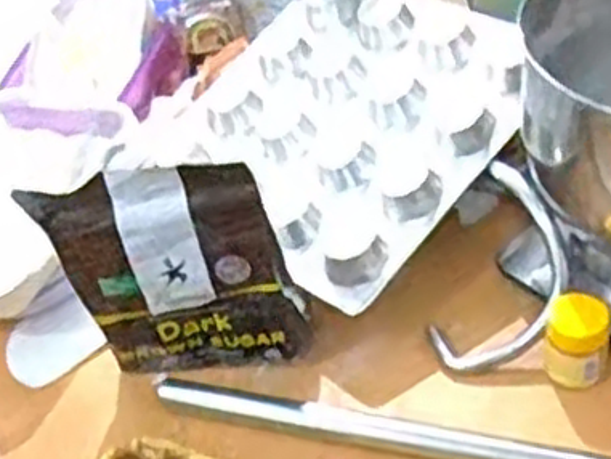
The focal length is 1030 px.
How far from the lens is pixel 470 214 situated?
0.887m

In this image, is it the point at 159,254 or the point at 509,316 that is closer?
the point at 159,254

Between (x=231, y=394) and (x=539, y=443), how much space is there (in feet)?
0.780

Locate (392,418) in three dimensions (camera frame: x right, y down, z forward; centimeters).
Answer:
(6.6, 14.2, 77.5)

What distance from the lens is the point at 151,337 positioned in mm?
792

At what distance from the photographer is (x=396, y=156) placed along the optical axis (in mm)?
863

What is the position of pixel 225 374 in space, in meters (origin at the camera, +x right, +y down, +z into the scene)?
(-0.063, 0.115, 0.819)

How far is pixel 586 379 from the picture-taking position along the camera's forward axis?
0.758 meters

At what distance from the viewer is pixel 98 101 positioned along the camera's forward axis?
995 mm

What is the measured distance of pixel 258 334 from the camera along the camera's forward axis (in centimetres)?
79.5

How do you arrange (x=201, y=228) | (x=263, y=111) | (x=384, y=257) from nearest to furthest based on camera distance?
(x=201, y=228)
(x=384, y=257)
(x=263, y=111)

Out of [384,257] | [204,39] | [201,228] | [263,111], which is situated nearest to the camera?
[201,228]

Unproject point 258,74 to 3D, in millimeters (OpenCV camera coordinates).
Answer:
(-44, -148, 983)

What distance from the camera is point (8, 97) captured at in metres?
1.033

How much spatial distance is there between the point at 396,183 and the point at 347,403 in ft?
0.602

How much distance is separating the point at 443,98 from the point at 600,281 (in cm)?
20.1

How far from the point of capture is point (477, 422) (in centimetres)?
77.5

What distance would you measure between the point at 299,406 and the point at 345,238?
13.8 cm

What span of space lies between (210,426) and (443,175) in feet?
0.888

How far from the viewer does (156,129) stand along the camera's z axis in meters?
0.995

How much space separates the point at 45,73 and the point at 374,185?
0.401 metres

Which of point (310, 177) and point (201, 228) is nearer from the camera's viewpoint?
point (201, 228)

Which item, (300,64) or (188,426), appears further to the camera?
(300,64)
